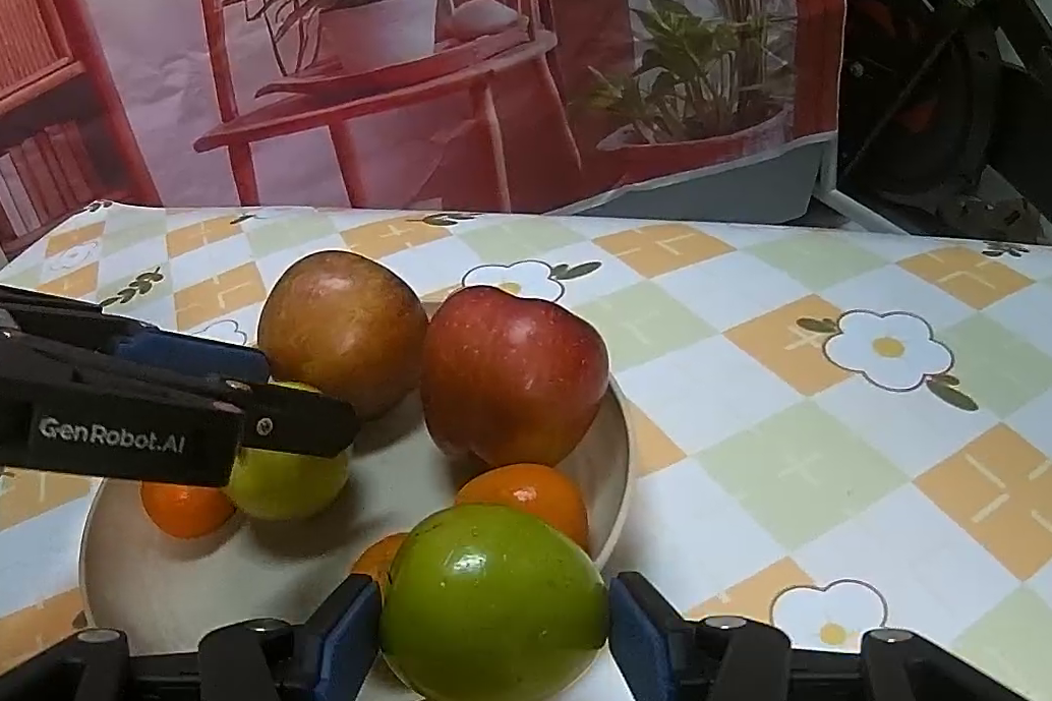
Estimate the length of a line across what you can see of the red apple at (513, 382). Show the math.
Physical span ≈ 5.8 cm
Endpoints: (421, 358), (600, 405)
Span in pixels = √((600 - 421)² + (405 - 358)²) = 185 px
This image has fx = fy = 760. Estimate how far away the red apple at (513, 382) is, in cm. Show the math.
Distance from the camera = focal length × physical span / span in pixels = 760 × 5.8 / 185 = 23.8 cm
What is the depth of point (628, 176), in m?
1.038
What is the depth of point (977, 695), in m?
0.068
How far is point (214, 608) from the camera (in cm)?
23.9
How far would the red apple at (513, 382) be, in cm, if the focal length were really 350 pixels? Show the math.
Distance from the camera = focal length × physical span / span in pixels = 350 × 5.8 / 185 = 11.0 cm
